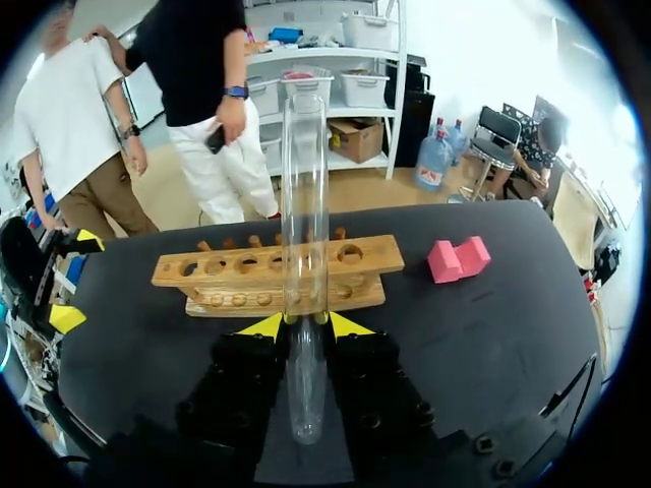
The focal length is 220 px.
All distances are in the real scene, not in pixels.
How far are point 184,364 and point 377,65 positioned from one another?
1971 mm

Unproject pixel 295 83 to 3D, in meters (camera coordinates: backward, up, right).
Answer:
(-0.983, 0.861, -0.096)

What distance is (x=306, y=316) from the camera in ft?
0.309

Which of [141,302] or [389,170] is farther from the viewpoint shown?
[389,170]

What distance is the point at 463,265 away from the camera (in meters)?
0.238

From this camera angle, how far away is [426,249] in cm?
27.9

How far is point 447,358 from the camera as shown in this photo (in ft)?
0.589

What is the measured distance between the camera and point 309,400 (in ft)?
0.268

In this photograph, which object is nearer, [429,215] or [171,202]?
[429,215]

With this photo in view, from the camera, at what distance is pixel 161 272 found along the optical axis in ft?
0.579

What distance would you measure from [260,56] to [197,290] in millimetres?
1275

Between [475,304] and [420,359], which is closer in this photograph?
[420,359]

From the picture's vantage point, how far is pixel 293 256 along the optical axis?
9.8 centimetres

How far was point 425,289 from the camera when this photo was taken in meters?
0.240

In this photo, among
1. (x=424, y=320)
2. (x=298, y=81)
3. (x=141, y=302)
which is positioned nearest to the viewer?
(x=424, y=320)

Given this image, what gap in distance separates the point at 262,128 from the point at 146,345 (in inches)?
63.76

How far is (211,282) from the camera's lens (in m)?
0.171

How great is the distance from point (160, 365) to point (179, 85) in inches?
29.74

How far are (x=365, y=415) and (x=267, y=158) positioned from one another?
1547mm

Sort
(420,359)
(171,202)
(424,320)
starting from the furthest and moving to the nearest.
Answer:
(171,202), (424,320), (420,359)

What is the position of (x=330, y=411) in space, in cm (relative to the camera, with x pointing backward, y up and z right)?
(-15.9, -17.1, 1.7)

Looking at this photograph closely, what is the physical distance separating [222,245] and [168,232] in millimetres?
129

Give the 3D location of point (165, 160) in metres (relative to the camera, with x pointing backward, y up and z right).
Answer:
(-2.264, 1.037, -1.980)
